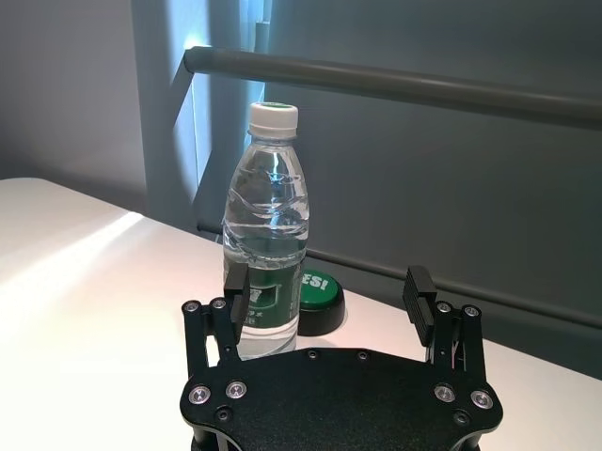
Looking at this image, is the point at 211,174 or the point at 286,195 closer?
the point at 286,195

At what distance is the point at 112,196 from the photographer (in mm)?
668

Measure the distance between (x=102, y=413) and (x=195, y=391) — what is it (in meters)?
0.229

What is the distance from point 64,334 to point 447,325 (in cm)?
34.4

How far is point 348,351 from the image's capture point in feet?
0.376

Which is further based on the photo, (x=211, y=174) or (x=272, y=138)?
(x=211, y=174)

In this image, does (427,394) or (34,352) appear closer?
(427,394)

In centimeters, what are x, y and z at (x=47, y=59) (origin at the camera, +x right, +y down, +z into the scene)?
(-41.2, -27.5, 59.2)

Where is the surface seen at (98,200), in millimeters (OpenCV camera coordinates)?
(-337, -48, 606)

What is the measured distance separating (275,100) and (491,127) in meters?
0.501

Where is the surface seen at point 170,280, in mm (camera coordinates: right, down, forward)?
(-155, 59, 432)

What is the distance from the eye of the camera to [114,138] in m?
0.613

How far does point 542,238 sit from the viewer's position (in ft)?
2.770

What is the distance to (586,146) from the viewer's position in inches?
29.49

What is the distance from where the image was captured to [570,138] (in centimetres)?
75.3

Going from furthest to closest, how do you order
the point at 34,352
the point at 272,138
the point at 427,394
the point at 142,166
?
the point at 142,166 → the point at 34,352 → the point at 272,138 → the point at 427,394

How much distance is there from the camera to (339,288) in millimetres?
395

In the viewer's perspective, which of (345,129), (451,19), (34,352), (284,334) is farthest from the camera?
(345,129)

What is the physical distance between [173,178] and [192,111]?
0.448 feet

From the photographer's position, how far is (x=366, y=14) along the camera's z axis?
77.6 cm

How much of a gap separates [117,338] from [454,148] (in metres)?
0.762

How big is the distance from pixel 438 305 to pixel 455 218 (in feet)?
2.648

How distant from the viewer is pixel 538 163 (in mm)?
788
